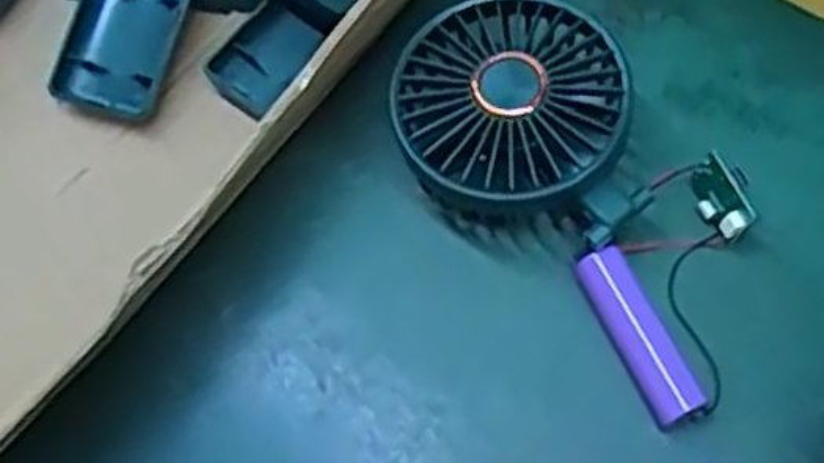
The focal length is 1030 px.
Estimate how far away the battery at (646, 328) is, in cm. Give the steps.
Edge pixels: (592, 251), (685, 418)
True size ≈ 6.7 cm
Apparent size = √((685 - 592)² + (418 - 251)²) = 191 px
Distance = focal length · true size / apparent size = 1030 · 6.7 / 191 = 36.1 cm
